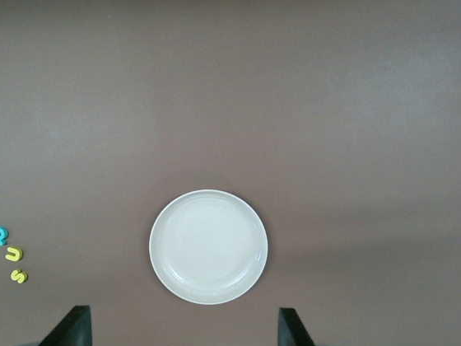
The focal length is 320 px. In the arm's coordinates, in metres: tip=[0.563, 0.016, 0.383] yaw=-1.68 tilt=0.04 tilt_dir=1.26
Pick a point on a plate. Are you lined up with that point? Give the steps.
Plate: pixel (209, 247)
Going straight down, the gripper lands at: (209, 210)
Offset right in the image ≈ -0.002 m
Offset up in the image ≈ -0.066 m
Image right, in the arm's axes = (cos(yaw), sin(yaw)) = (cos(-1.68), sin(-1.68)) = (-0.109, -0.994)
Image up, in the arm's axes = (-sin(yaw), cos(yaw)) = (0.994, -0.109)
Move = offset right · image right + offset up · image up = -0.002 · (-0.109, -0.994) + (-0.066) · (0.994, -0.109) = (-0.065, 0.009) m
Goal = tip + move = (0.563, 0.016) + (-0.065, 0.009) = (0.498, 0.025) m
Distance to move = √((-0.065)² + 0.009²) = 0.066 m
Lined up (within 0.02 m)? 0.066 ≥ 0.02, so no
